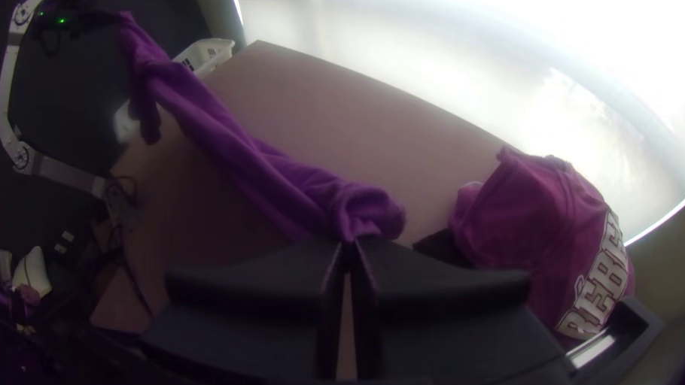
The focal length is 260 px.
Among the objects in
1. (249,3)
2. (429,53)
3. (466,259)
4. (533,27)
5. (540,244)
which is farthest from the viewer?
(249,3)

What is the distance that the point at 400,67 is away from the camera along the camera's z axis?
699 mm

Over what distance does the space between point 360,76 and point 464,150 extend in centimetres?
32.8

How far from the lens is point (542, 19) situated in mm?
322

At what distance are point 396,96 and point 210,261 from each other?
539 mm

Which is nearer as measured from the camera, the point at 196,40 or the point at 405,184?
the point at 405,184

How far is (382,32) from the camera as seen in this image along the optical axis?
0.642m

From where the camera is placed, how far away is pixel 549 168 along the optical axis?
235mm

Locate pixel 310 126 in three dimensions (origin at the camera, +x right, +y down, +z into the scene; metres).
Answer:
(-0.071, -0.144, 0.555)

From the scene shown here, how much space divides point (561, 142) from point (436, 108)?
0.366 meters

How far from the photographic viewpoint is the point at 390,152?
502mm

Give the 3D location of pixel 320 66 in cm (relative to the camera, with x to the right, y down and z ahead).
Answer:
(-6.5, -35.1, 66.2)

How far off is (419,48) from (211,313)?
2.429 ft

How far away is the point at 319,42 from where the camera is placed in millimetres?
837

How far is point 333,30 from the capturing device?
0.748 metres

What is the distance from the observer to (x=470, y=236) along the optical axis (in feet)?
0.850

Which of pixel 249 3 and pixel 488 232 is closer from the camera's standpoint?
pixel 488 232

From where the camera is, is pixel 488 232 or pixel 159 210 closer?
pixel 488 232

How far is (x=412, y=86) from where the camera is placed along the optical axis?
72.2cm

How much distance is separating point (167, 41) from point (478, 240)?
1.877m

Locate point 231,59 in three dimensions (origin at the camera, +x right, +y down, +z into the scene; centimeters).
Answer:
(-39.6, -45.7, 75.9)

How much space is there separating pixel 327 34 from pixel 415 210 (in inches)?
27.65

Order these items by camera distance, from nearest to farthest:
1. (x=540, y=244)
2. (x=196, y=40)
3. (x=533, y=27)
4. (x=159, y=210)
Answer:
(x=540, y=244)
(x=533, y=27)
(x=159, y=210)
(x=196, y=40)
